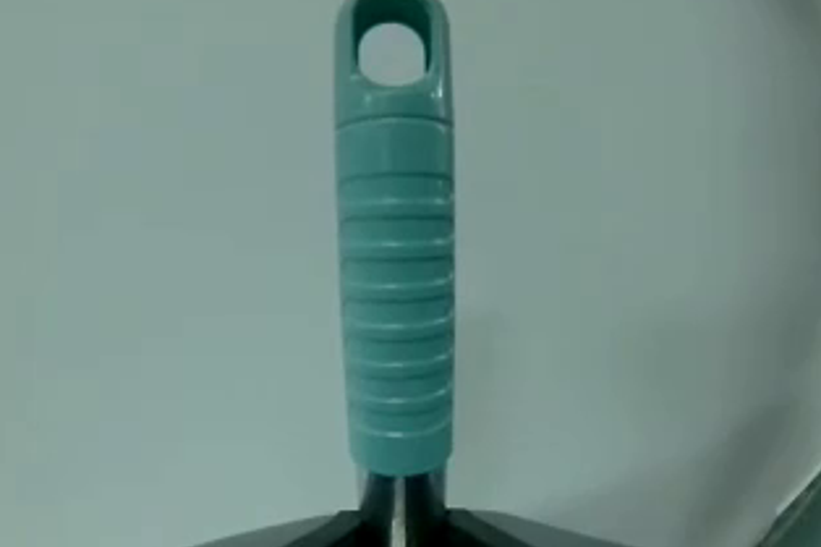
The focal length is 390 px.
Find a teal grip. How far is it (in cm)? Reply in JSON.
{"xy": [396, 187], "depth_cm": 7.7}
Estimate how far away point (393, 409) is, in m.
0.09
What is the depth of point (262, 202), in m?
0.20
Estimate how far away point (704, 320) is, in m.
0.28
